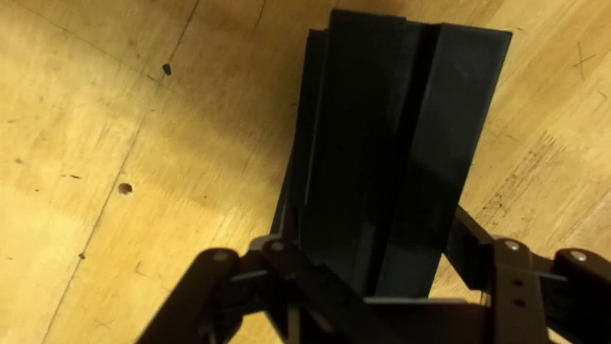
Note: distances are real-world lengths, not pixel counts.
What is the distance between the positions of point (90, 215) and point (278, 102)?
15.9 centimetres

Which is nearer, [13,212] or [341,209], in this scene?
[341,209]

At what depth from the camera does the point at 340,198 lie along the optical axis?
0.476 feet

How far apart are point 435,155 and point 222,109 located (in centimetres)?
14.3

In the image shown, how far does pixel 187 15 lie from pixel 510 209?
0.26 m

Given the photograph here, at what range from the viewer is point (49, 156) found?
9.33 inches

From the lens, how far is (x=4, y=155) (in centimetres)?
23.6

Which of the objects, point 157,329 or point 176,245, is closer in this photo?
point 157,329

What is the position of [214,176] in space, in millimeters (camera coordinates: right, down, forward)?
(-65, 1, 244)

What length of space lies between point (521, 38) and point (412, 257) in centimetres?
15.9

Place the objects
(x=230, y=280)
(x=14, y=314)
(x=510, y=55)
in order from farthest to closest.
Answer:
(x=14, y=314), (x=510, y=55), (x=230, y=280)

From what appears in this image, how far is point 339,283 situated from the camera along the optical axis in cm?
9.5

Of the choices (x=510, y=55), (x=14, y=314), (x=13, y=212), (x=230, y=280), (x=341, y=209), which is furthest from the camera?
(x=14, y=314)

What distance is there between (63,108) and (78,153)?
31 millimetres

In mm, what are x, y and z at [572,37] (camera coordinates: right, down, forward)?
(162, -83, 215)

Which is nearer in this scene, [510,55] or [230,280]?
[230,280]

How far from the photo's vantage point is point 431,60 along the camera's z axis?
125 millimetres

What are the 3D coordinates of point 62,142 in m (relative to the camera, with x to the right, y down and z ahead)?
(-0.163, -0.021, 0.234)

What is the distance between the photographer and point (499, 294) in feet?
0.30

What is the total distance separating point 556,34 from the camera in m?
0.21

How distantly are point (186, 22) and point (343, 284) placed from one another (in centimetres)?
18.5

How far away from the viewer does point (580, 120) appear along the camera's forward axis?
0.23 meters

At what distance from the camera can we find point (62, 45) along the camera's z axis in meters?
0.21
